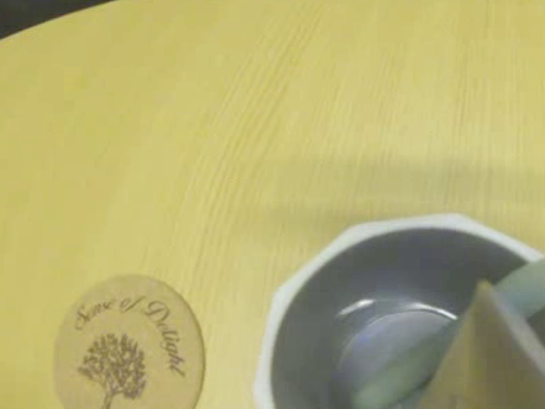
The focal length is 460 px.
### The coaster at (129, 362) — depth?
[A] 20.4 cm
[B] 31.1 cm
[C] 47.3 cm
[A] 20.4 cm

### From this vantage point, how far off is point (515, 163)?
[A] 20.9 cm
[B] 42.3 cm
[A] 20.9 cm

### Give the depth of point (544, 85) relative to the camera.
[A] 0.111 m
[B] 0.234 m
[B] 0.234 m

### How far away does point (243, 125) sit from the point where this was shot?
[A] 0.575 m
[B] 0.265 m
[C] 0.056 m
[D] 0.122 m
[B] 0.265 m

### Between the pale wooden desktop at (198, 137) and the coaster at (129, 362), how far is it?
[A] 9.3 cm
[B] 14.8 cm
[B] 14.8 cm

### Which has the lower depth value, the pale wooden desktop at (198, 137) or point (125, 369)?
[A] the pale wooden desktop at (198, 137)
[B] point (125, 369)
[B] point (125, 369)

